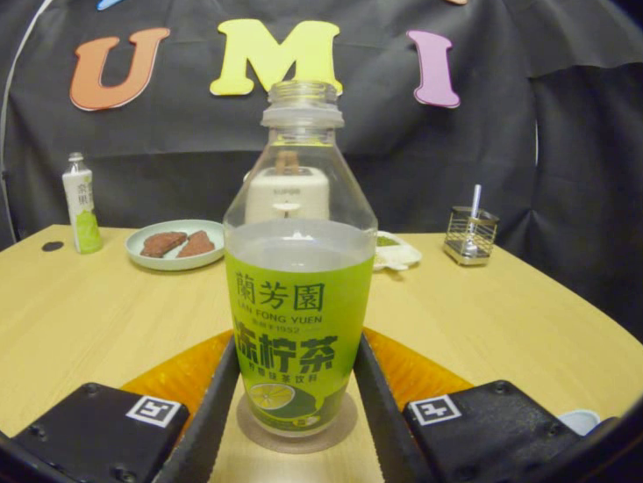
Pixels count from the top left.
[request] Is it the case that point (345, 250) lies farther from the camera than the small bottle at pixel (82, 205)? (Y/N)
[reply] N
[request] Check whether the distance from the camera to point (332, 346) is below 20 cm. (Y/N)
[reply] Y
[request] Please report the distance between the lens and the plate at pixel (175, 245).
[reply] 45.2 cm
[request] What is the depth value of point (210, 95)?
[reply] 53.4 cm
